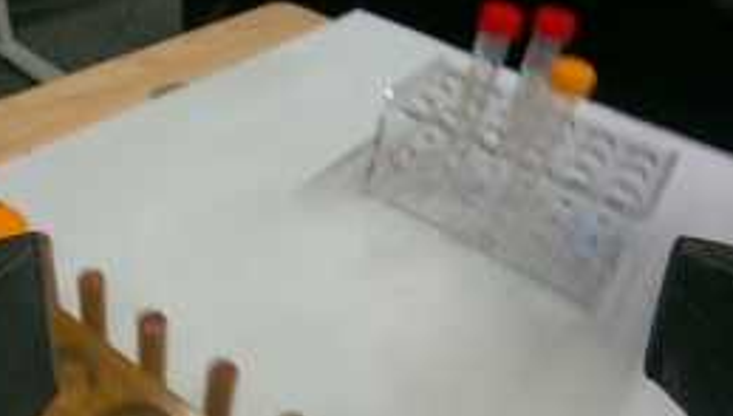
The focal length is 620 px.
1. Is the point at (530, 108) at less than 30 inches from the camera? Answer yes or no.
Yes.
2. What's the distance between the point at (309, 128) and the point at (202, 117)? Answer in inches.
3.1 inches.
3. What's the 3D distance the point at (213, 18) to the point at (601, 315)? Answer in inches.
55.4 inches.
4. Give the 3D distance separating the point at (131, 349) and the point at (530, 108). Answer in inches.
10.6 inches.
